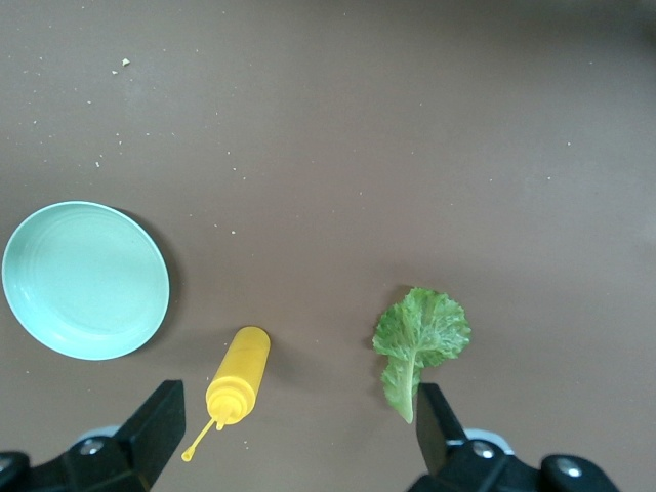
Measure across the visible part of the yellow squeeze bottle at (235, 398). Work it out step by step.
Real size ~ 4.8 cm
Opposite edges: (207, 388), (253, 406)
Apparent size = sqrt((253 - 207)**2 + (406 - 388)**2) = 49 px
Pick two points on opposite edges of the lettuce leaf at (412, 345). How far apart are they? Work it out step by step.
Real size ~ 14.5 cm
Opposite edges: (383, 387), (448, 296)
Apparent size = sqrt((448 - 383)**2 + (387 - 296)**2) = 112 px
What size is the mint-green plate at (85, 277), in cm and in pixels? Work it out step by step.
Real size ~ 19.8 cm
Opposite edges: (25, 220), (146, 341)
Apparent size = sqrt((146 - 25)**2 + (341 - 220)**2) = 171 px
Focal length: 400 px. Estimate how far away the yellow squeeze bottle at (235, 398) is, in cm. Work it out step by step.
Depth = focal length * real size / apparent size = 400 * 4.8 / 49 = 39.2 cm
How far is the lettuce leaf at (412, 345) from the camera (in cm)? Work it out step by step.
Depth = focal length * real size / apparent size = 400 * 14.5 / 112 = 51.8 cm
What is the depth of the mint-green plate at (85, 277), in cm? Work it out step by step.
Depth = focal length * real size / apparent size = 400 * 19.8 / 171 = 46.3 cm
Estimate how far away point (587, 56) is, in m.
0.46
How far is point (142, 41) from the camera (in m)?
0.45
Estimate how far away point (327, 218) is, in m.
0.49
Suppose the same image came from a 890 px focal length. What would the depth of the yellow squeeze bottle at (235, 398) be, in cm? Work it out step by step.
Depth = focal length * real size / apparent size = 890 * 4.8 / 49 = 87.2 cm
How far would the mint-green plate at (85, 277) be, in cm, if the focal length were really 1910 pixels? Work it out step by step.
Depth = focal length * real size / apparent size = 1910 * 19.8 / 171 = 221.2 cm
